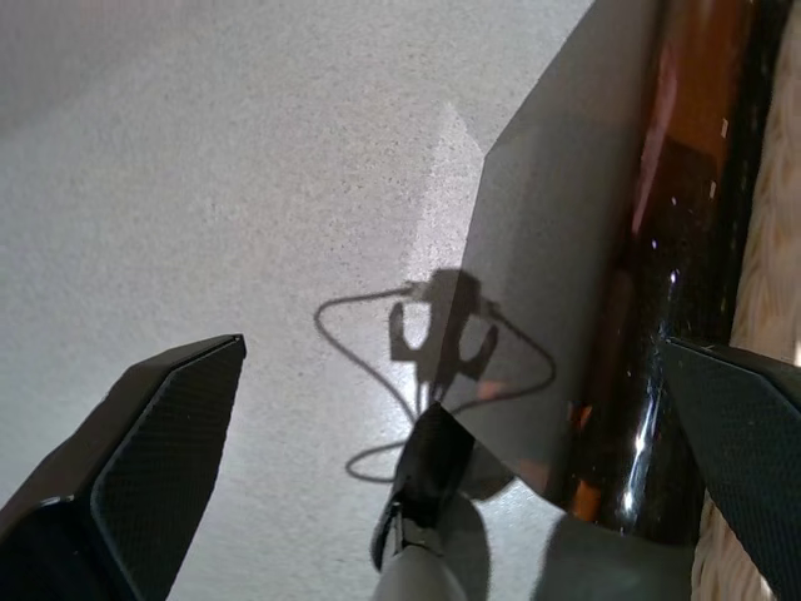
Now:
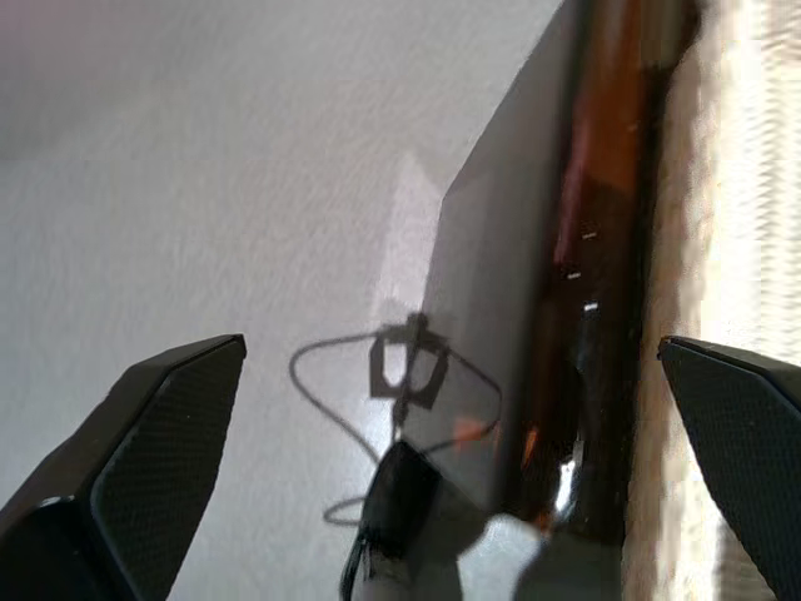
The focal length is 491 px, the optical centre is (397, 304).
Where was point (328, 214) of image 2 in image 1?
[364, 171]
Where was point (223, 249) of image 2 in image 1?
[256, 206]
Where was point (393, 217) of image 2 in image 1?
[432, 174]
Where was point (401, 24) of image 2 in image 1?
out of view
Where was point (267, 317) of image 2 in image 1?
[300, 277]
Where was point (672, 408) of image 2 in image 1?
hidden
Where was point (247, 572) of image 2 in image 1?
[280, 527]
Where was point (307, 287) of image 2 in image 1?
[341, 247]
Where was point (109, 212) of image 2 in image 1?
[140, 166]
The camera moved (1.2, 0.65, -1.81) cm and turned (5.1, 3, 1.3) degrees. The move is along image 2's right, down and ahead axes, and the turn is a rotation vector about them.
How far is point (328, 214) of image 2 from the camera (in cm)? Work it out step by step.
In image 1: (364, 171)
Lens distortion: small
Corrected for the turn = (364, 171) rotated by (-5.1, -3, -1.3) degrees = (336, 217)
Parallax in x = 336 - 328 = 8 px, too small to triangulate
Depth ≈ 57.0 cm
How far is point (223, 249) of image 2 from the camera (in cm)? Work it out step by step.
In image 1: (256, 206)
Lens distortion: small
Corrected for the turn = (256, 206) rotated by (-5.1, -3, -1.3) degrees = (228, 253)
Parallax in x = 228 - 223 = 5 px, too small to triangulate
Depth ≈ 57.1 cm
